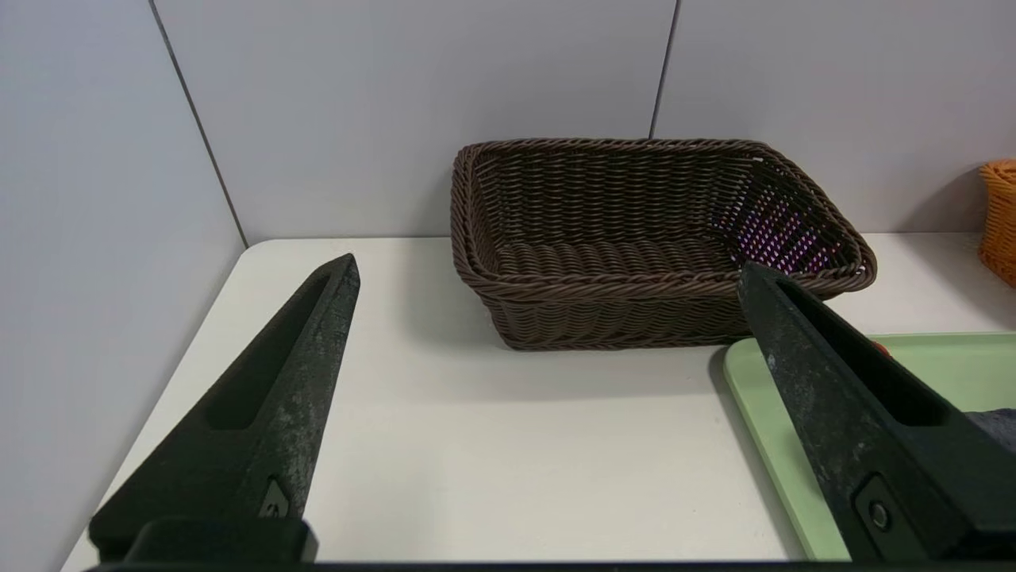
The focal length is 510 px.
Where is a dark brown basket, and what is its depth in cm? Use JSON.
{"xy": [608, 229], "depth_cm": 50.7}
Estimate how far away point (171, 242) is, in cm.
40.4
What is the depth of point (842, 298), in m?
0.473
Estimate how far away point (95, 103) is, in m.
0.322
